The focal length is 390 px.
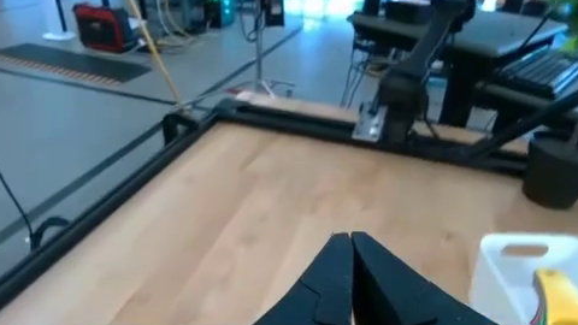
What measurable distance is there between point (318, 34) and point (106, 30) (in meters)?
2.363

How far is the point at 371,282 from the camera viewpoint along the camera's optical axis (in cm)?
7.9

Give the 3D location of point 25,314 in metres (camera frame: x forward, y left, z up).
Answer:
(0.429, 0.283, -0.165)

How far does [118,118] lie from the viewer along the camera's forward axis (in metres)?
3.036

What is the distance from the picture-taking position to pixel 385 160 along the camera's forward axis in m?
0.764

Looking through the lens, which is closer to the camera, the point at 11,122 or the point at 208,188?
the point at 208,188

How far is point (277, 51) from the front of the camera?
13.926 ft

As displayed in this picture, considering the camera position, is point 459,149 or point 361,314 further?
point 459,149

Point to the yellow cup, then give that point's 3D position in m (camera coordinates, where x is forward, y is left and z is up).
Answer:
(565,300), at (0.360, -0.277, -0.138)

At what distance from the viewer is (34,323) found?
42.0cm

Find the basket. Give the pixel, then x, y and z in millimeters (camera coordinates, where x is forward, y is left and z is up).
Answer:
(507, 266), at (408, -243, -115)

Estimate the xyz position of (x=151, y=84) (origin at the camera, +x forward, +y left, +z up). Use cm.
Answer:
(364.8, 123.1, 69.2)

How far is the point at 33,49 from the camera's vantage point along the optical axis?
14.333 feet

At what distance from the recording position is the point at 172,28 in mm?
4823

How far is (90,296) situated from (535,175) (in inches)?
27.32

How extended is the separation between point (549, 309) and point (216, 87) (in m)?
3.388

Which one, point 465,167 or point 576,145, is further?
point 465,167

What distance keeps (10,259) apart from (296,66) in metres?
2.778

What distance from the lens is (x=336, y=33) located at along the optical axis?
198.09 inches
